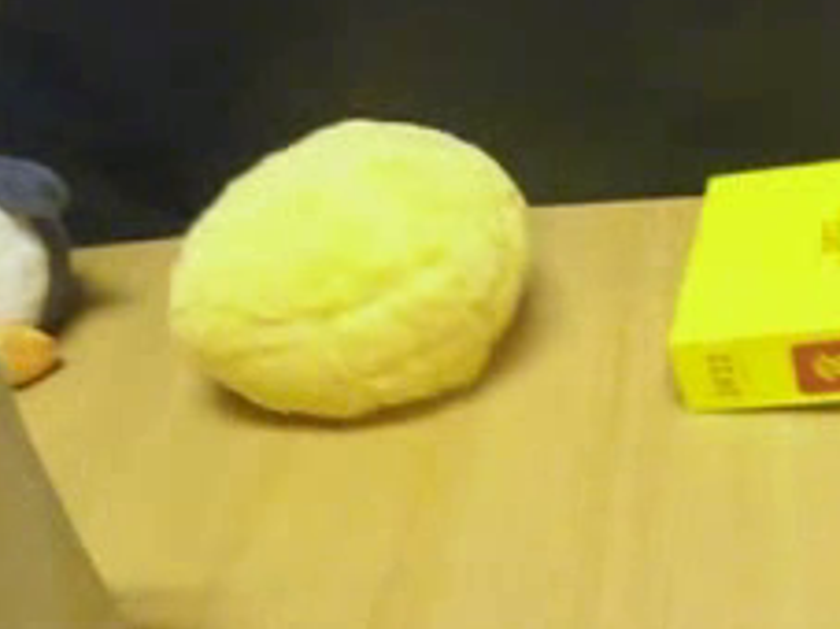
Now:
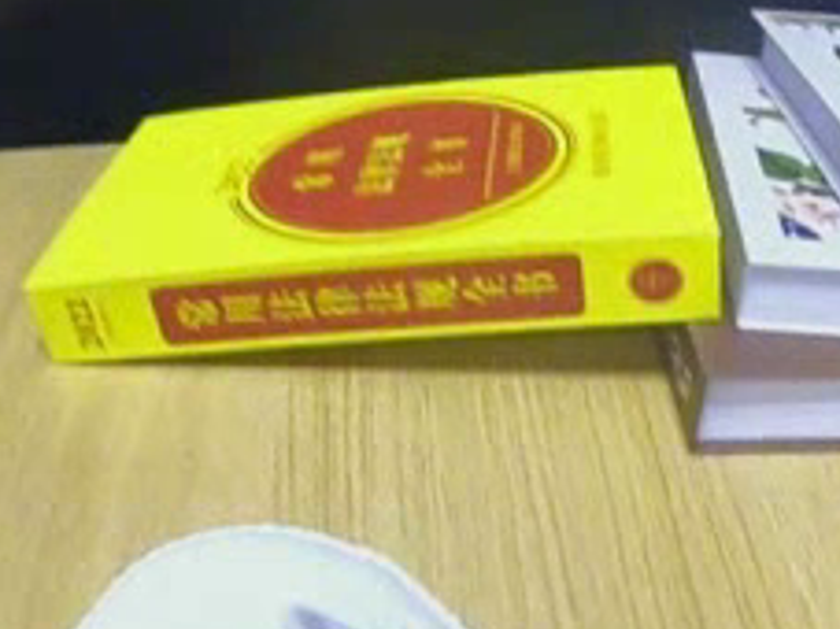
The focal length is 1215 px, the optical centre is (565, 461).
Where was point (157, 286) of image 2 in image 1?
[796, 342]
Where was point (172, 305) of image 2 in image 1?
[810, 359]
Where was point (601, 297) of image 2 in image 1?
out of view
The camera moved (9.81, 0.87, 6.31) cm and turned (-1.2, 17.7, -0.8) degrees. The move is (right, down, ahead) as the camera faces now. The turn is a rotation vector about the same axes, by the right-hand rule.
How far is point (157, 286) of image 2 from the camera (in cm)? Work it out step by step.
In image 1: (796, 342)
Lens distortion: too large to triangulate
Estimated depth ≈ 44.4 cm
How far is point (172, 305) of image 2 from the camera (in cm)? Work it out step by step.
In image 1: (810, 359)
Lens distortion: too large to triangulate
Estimated depth ≈ 44.9 cm
